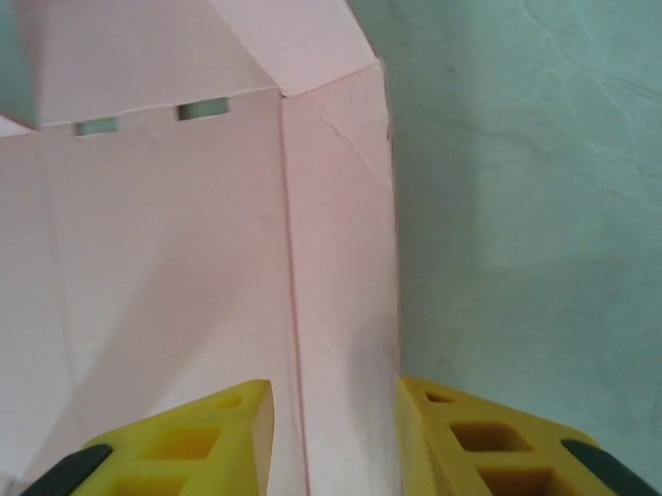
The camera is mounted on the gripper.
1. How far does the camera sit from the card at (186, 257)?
~142 mm
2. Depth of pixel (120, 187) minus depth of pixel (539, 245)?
~35 mm
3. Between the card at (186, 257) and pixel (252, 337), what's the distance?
~36 mm
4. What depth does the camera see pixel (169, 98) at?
~135 mm
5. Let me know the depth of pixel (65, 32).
~143 mm
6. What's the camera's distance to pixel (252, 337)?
~139 mm
